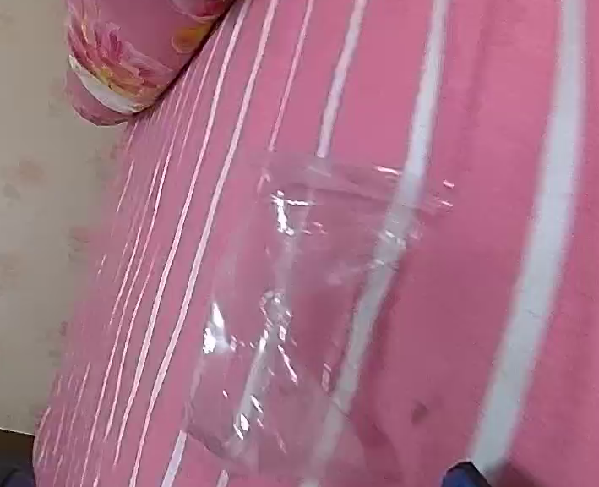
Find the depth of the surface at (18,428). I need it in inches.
51.3 in from the camera.

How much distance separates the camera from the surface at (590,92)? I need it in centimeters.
The surface at (590,92) sits about 11.5 cm away.

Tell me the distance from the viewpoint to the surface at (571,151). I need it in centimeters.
I'd say 11.7 cm.

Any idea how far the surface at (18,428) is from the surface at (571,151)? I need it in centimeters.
The distance is about 158.4 cm.

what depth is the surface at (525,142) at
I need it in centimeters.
Looks like 13.2 cm.

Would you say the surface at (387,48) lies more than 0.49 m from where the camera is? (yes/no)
no

